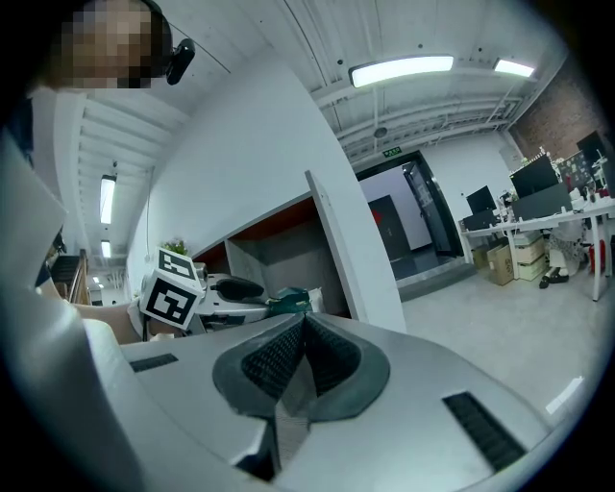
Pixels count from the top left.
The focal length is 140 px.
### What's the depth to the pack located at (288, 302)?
29.5 cm from the camera.

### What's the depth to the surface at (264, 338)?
6.8 cm from the camera.

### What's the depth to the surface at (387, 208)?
332.2 cm from the camera.

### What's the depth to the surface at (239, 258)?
36.2 cm from the camera.

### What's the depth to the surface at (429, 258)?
278.8 cm from the camera.

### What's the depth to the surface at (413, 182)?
298.4 cm from the camera.

